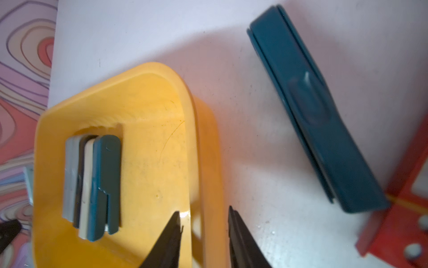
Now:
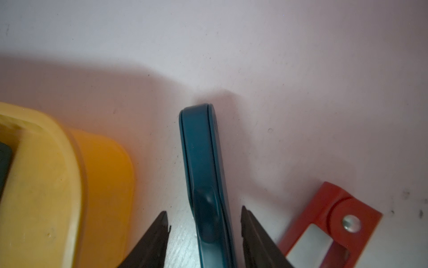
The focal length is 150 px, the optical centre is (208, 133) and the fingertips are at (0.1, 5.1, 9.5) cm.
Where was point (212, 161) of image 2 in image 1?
[298, 47]
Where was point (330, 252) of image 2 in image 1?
out of view
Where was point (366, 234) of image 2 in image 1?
out of view
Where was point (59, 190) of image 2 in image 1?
[157, 159]
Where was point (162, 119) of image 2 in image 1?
[227, 61]
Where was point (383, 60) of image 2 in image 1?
out of view
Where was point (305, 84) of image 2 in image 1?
out of view
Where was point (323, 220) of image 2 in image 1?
out of view
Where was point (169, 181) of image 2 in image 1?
[248, 113]
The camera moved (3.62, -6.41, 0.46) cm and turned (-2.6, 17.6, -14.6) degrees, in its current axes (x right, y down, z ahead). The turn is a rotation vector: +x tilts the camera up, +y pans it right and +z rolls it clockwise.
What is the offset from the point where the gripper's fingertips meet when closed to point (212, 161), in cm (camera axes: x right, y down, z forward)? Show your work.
Match in image 1: (298, 47)
Lens distortion: small
With the camera's turn undone = (298, 47) rotated by (2.6, -17.6, 14.6) degrees = (262, 68)
Parallax in y = 68 − 161 = -93 px
Pixels from centre = 68 − 133 = -65 px
Depth = (focal length × move down − pixels from centre × move ahead) / parallax = (150 × (-6.41) − (-65) × 0.46) / (-93) = (-961.5 − (-29.9)) / (-93) = -931.6 / (-93) = 10.0 cm
Right of the camera ≈ 0.2 cm
Down from the camera ≈ 1.7 cm
From the fingertips = (right, down, depth) − fingertips = (0.2, 1.7, 10.0) − (0.1, 5.1, 9.5) = (0.1, -3.4, 0.5) cm
Is that point where the fingertips would close? no
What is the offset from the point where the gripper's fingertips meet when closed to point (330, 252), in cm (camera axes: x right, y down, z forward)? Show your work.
Match in image 1: out of view, so can't triangulate
Estimated depth ≈ 10.5 cm
Right of the camera ≈ 8.6 cm
Down from the camera ≈ 7.7 cm
From the fingertips = (right, down, depth) − fingertips = (8.6, 7.7, 10.5) − (0.1, 5.1, 9.5) = (8.5, 2.6, 1.0) cm
Is that point where the fingertips would close? no
